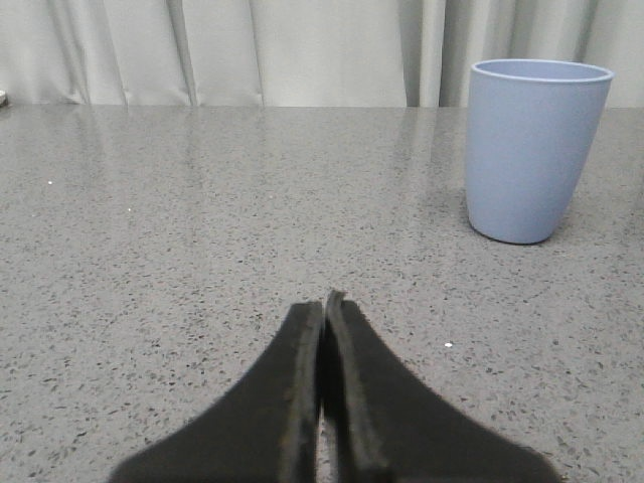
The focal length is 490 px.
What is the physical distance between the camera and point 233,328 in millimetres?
239

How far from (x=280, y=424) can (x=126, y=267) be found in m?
0.249

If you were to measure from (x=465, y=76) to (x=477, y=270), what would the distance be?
457mm

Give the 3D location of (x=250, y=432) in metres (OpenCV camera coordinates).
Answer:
(-0.010, 0.028, 0.065)

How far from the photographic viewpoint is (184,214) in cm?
35.6

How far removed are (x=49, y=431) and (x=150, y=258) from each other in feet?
0.422

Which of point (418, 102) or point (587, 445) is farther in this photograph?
point (418, 102)

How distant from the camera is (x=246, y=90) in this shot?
2.147 ft

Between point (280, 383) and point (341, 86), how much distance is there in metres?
0.612

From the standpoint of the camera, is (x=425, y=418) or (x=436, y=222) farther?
(x=436, y=222)

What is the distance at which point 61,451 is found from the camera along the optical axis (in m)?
0.177

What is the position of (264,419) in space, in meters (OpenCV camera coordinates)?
(-0.008, 0.028, 0.069)

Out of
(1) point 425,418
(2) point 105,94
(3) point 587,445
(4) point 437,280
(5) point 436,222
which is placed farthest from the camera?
(2) point 105,94

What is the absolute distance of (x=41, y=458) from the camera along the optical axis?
0.570ft

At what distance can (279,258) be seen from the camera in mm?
300

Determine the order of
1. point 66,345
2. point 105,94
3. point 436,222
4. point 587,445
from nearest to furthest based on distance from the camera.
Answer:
point 587,445
point 66,345
point 436,222
point 105,94

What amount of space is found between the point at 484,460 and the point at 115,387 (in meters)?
0.183

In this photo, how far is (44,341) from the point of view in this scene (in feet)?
0.755

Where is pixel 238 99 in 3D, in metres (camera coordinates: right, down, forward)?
(-0.112, -0.160, 0.660)

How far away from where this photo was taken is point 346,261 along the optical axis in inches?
11.75

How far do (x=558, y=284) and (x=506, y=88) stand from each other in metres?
0.113

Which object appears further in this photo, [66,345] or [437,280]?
[437,280]

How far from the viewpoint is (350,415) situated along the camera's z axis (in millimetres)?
74
